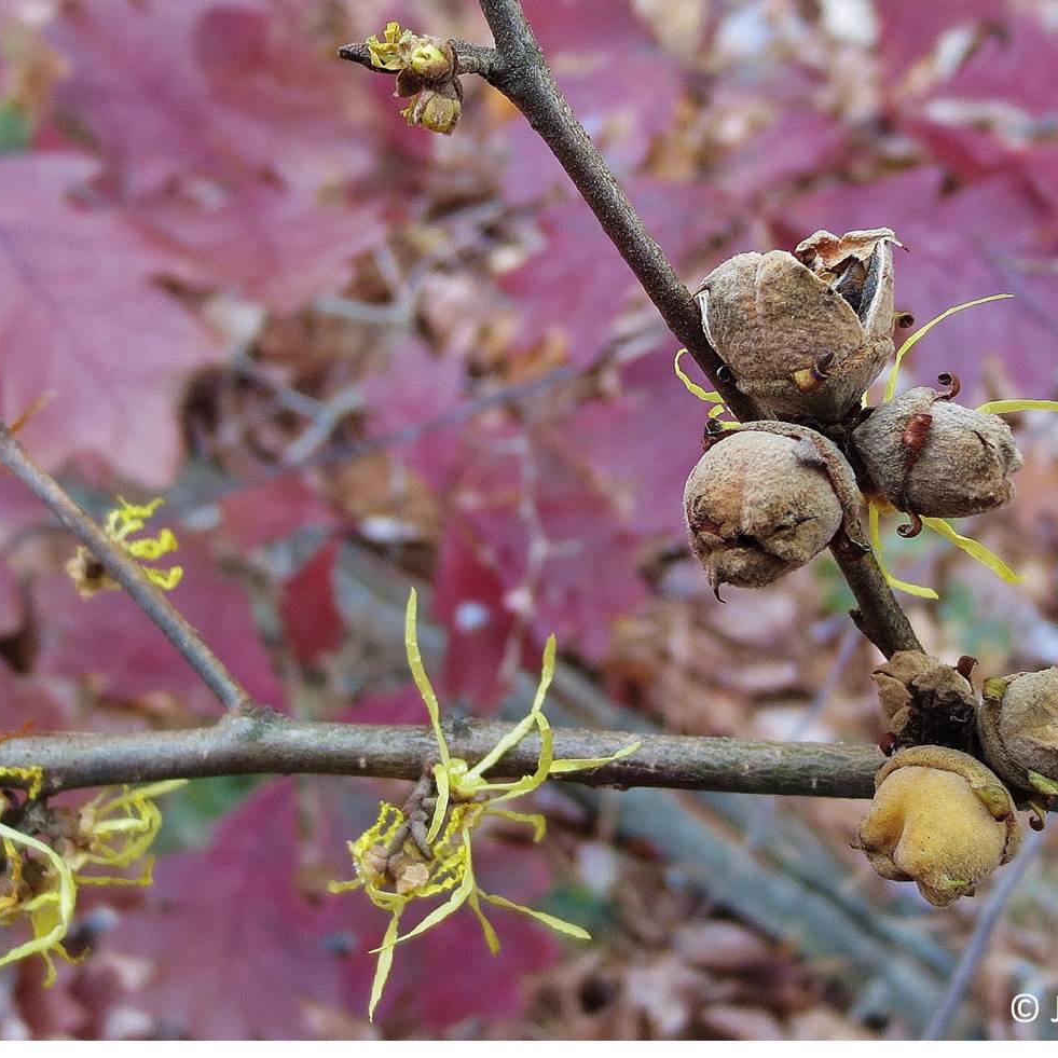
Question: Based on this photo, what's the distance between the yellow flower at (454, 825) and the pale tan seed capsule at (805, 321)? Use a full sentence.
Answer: distance from the yellow flower at (454, 825) to the pale tan seed capsule at (805, 321) is roughly 42 mm

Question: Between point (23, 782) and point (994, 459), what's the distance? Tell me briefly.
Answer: The 3D distance between point (23, 782) and point (994, 459) comes to 73 mm.

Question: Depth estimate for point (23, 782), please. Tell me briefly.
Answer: In camera coordinates, point (23, 782) has a depth of 96 mm.

